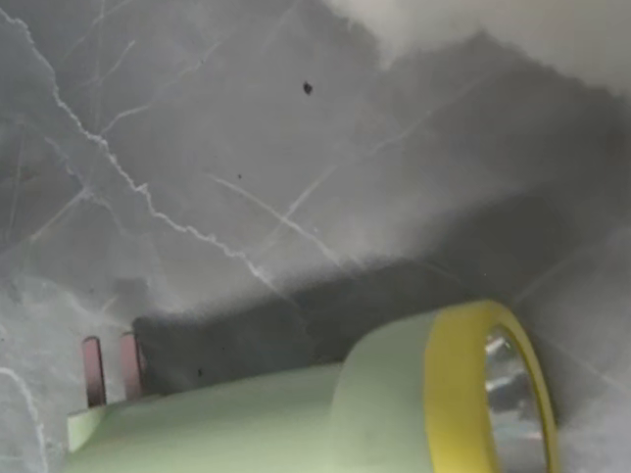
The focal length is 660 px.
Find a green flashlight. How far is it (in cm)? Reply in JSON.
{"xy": [398, 447], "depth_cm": 11.5}
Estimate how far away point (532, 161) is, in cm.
14.5
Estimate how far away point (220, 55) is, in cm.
17.3
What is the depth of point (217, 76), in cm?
17.4
